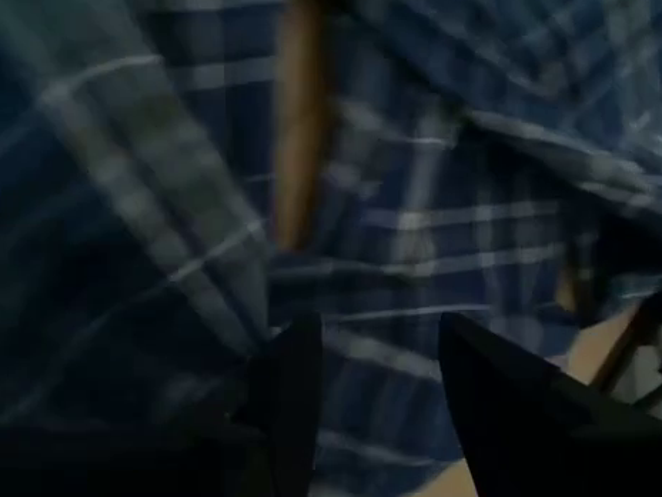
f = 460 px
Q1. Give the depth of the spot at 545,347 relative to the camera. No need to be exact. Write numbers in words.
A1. Nineteen centimetres.

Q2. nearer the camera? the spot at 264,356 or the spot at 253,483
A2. The spot at 253,483.

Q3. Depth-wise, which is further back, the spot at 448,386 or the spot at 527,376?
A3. The spot at 448,386.

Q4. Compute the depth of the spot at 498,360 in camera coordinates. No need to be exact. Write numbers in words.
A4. Seven centimetres.

